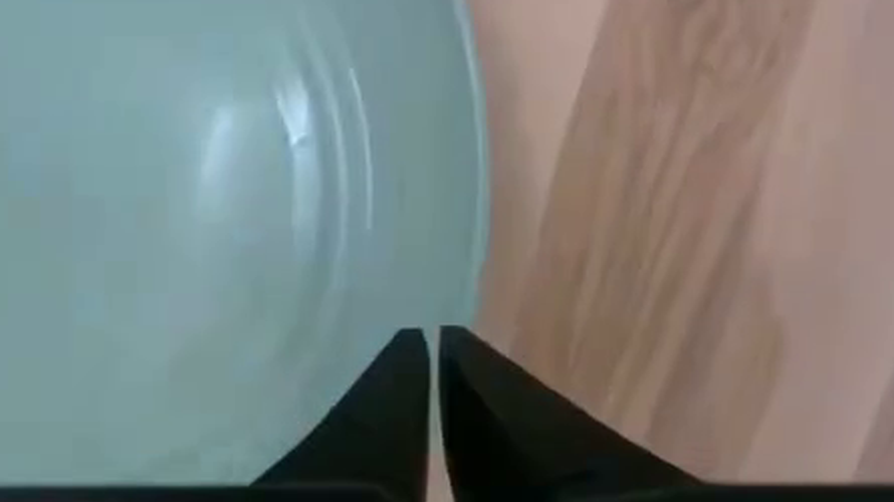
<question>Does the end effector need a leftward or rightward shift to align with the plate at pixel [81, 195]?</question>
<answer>left</answer>
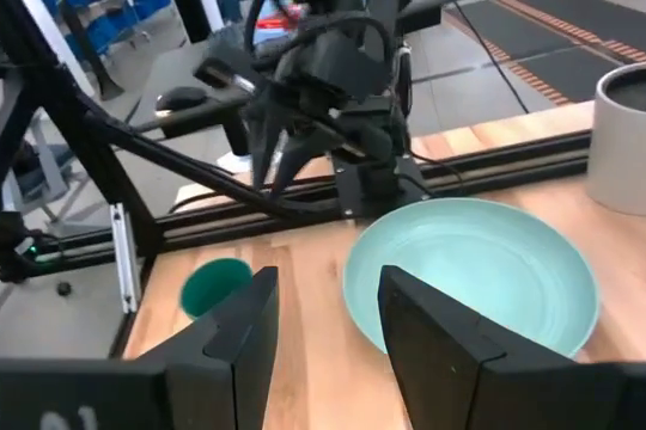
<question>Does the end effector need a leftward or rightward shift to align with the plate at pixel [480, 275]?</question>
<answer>right</answer>
